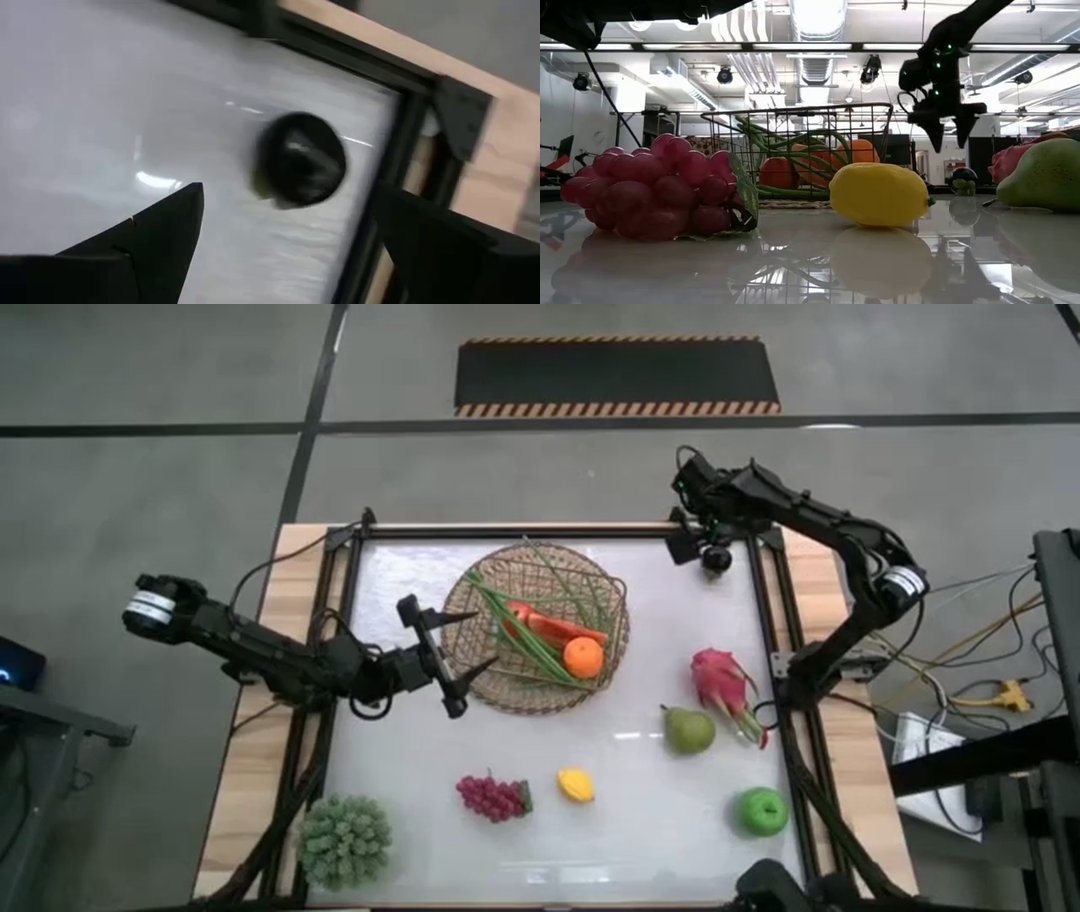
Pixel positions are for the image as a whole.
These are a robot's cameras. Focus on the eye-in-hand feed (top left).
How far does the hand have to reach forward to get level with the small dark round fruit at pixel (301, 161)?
7 cm
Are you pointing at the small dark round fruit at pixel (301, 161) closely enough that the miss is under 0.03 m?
yes
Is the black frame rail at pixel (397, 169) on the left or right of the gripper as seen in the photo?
right
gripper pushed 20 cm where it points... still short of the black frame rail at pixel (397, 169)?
no
